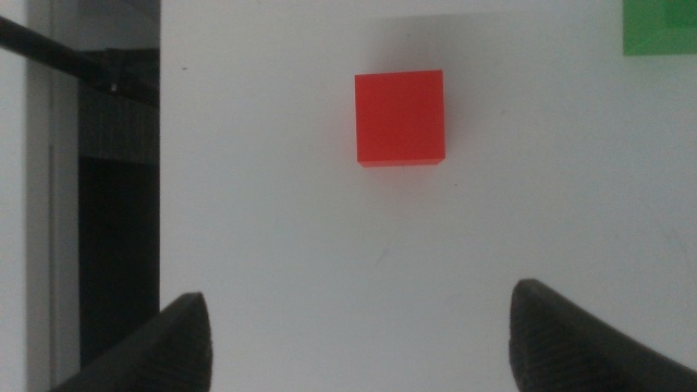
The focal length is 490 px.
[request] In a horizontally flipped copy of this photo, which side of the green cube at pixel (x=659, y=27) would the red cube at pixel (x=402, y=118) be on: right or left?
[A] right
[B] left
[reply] [A] right
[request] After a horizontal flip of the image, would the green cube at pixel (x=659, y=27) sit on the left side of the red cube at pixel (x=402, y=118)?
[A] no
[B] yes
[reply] [B] yes
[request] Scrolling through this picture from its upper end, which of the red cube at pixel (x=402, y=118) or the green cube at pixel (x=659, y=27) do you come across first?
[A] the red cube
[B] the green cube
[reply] [B] the green cube
